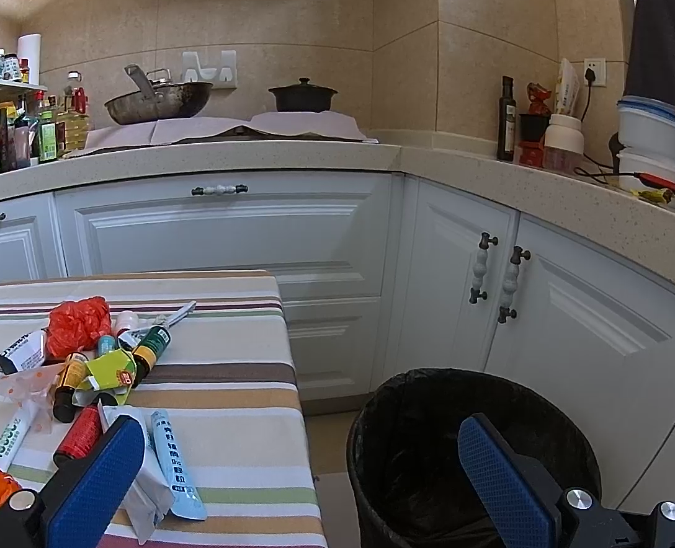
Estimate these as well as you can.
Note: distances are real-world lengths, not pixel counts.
Question: From point [574, 141], how far is point [17, 314]?
Answer: About 115.2 centimeters

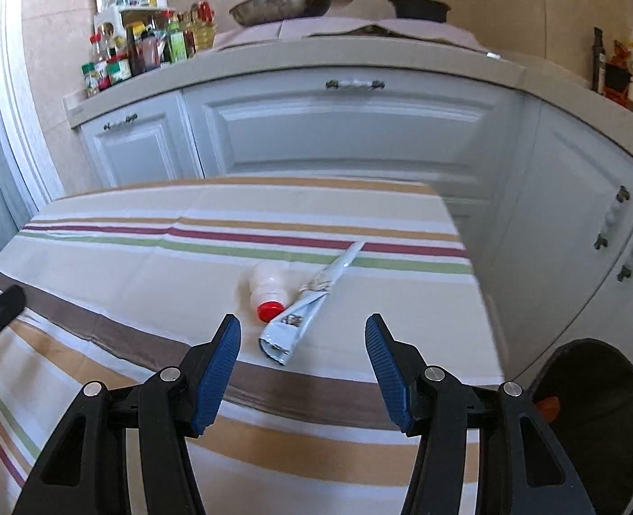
Question: From point [298, 283], how far is point [483, 108]?
Answer: About 59.3 centimeters

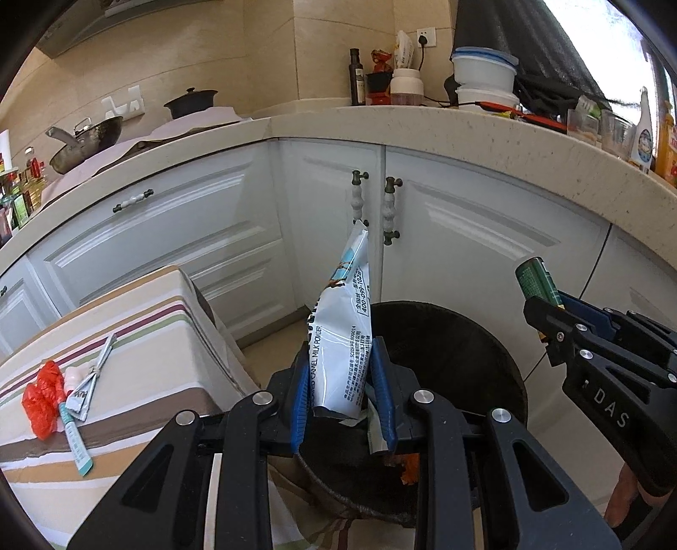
Question: From point [377, 97], how far is point [271, 427]?
Answer: About 96.3 centimeters

